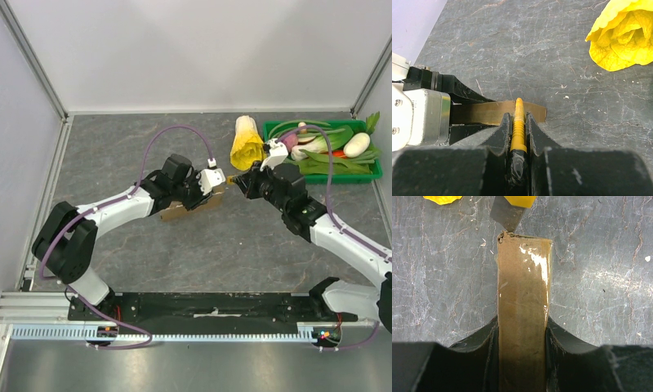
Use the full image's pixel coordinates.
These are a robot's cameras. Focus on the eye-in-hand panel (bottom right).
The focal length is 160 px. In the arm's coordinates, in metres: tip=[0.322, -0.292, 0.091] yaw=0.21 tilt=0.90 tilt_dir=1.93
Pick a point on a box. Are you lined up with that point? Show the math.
Box: pixel (523, 297)
Where the gripper would land if lowered vertically: (522, 315)
Gap right in the image: about 0.011 m
Gap up in the image: about 0.017 m
Image right, in the arm's axes = (cos(yaw), sin(yaw)) = (cos(0.21), sin(0.21)) = (0.978, 0.208)
Image up, in the arm's axes = (-sin(yaw), cos(yaw)) = (-0.208, 0.978)
Move = gap right * image right + gap up * image up = 0.011 * (0.978, 0.208) + 0.017 * (-0.208, 0.978) = (0.007, 0.019) m
Target = tip + move = (0.322, -0.292) + (0.007, 0.019) = (0.329, -0.273) m
Length of the move = sqrt(0.007^2 + 0.019^2) = 0.02025 m
Lined up (within 0.02 m)? 0.02025 >= 0.02, so no
